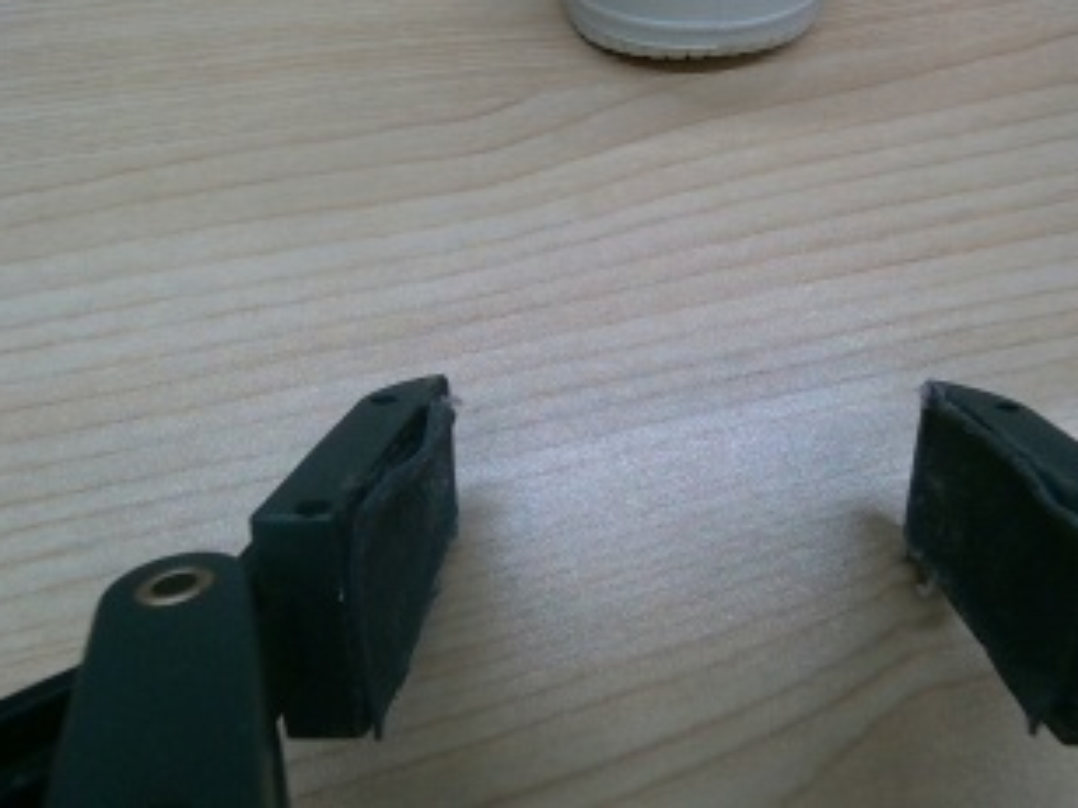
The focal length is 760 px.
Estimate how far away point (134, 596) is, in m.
0.061
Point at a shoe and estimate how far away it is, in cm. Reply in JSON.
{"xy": [656, 12], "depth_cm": 14.2}
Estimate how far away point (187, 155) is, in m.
0.141
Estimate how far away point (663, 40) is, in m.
0.145
